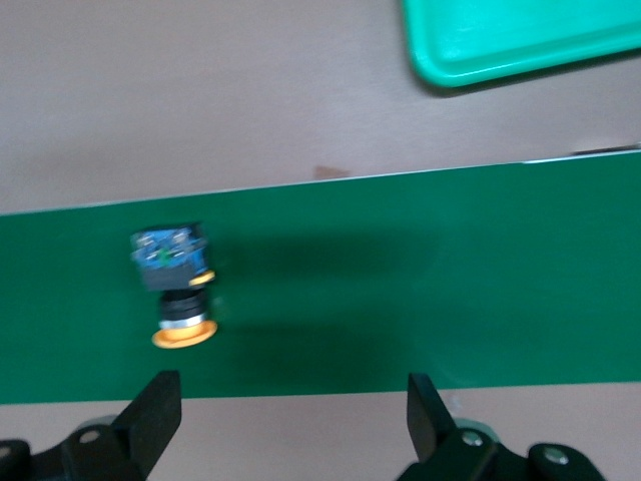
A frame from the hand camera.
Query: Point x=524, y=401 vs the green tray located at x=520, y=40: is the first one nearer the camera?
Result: Nope.
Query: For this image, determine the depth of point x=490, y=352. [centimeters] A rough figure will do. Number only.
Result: 25
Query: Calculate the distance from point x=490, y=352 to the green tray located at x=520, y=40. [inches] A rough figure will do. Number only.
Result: 9
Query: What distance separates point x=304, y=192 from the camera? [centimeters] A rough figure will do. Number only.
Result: 25
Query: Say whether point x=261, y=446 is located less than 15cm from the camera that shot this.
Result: Nope.
